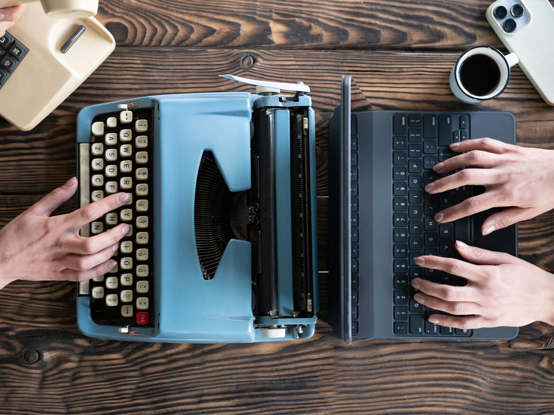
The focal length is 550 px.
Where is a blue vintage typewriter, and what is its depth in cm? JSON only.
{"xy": [203, 217], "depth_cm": 66.1}
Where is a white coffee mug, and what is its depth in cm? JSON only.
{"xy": [501, 68], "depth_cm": 68.6}
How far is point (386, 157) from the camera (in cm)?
68.2
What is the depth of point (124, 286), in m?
0.68
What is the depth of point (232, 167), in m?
0.62
